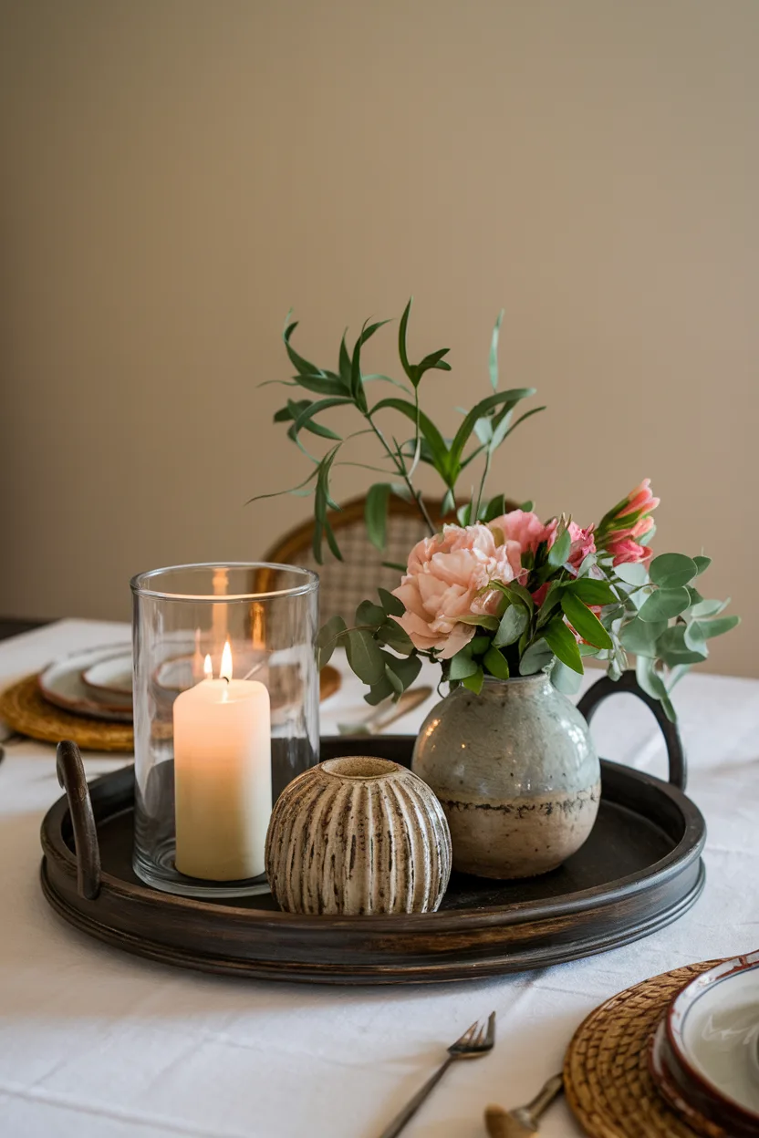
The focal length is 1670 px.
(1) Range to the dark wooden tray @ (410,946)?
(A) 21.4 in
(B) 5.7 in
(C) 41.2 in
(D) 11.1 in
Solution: C
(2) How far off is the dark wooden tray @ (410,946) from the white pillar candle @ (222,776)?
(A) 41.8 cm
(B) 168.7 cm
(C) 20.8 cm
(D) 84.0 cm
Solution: C
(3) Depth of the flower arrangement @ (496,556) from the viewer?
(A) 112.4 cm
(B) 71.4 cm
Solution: A
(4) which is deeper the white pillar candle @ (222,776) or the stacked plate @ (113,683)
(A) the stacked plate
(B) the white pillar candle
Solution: A
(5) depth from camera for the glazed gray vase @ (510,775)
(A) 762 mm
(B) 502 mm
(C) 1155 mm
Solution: C
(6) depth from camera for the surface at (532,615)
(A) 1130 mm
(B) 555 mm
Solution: A
